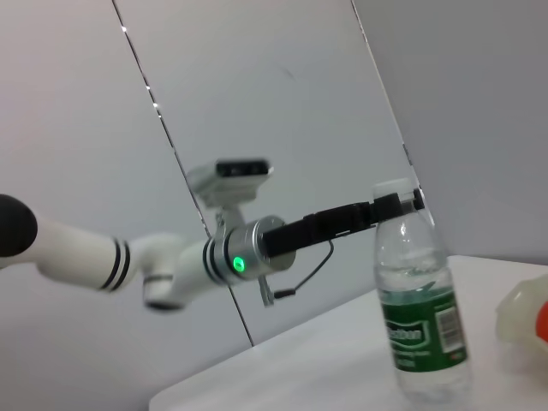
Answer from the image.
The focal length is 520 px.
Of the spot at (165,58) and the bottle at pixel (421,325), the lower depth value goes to the bottle at pixel (421,325).
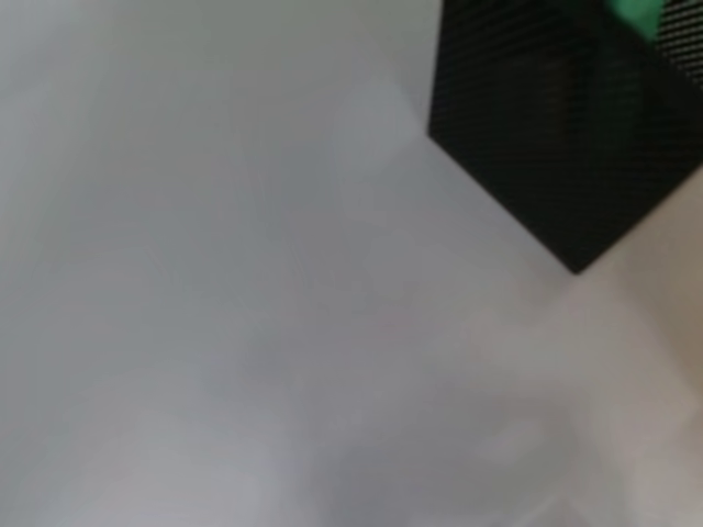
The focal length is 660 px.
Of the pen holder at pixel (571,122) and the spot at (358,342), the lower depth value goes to the pen holder at pixel (571,122).
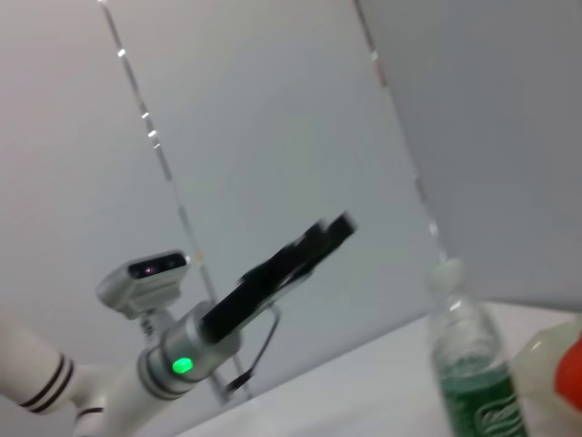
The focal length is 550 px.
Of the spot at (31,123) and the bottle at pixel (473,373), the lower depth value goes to the bottle at pixel (473,373).
